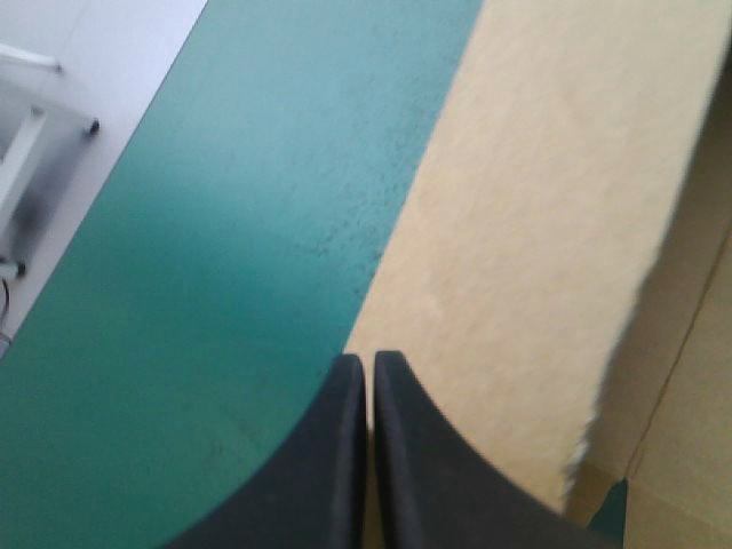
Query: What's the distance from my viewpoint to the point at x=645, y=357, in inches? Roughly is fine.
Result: around 13 in
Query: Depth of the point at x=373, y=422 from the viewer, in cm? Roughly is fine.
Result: around 11 cm
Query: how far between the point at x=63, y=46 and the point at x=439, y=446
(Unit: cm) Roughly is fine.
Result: around 209 cm
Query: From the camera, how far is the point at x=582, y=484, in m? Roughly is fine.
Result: around 0.34 m
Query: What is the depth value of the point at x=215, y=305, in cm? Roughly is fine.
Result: around 49 cm
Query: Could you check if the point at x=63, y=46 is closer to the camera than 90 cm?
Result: no
